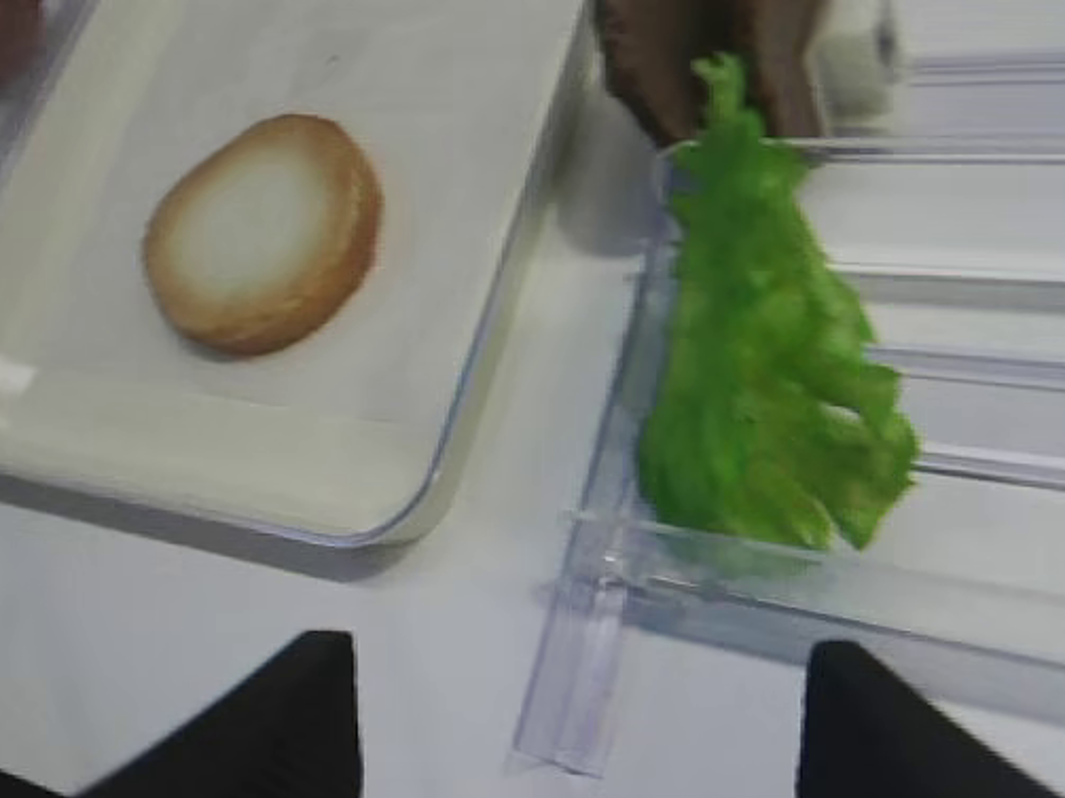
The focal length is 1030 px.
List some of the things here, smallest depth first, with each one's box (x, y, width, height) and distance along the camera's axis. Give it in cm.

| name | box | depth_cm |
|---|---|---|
| green lettuce leaf | [637, 57, 282, 493] | 24.4 |
| bread bun | [144, 114, 239, 242] | 37.5 |

